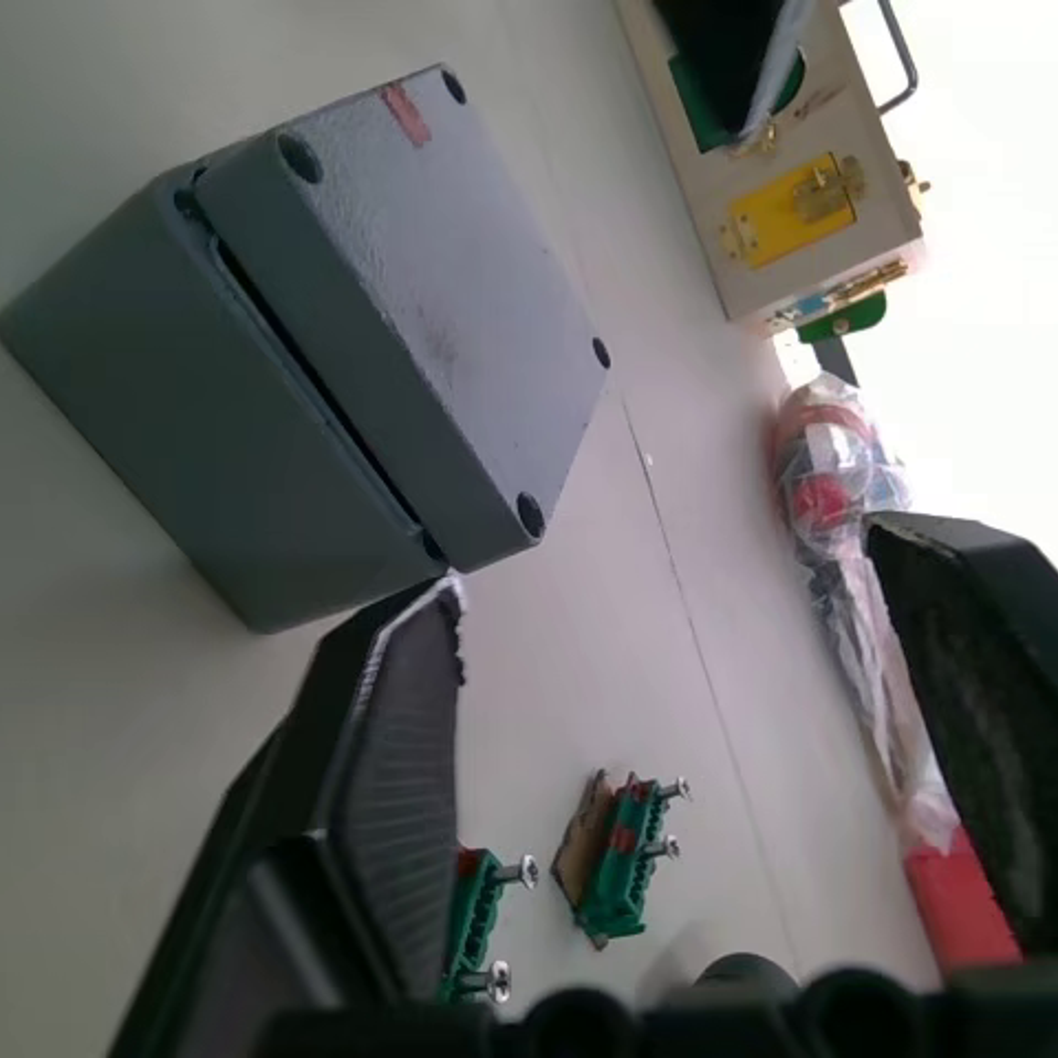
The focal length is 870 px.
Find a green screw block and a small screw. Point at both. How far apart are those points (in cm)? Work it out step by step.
Green screw block: at (613, 902), depth ≈ 20.5 cm
Small screw: at (492, 981), depth ≈ 15.3 cm
Offset in the image plane ≈ 2.7 cm
Depth offset = 20.5 - 15.3 = 5.2 cm
Distance = √(offset in the image plane² + depth offset²) = √(2.7² + 5.2²) = 5.9 cm
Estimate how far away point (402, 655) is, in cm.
8.5
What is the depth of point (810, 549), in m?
0.50
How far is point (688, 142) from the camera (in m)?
0.57
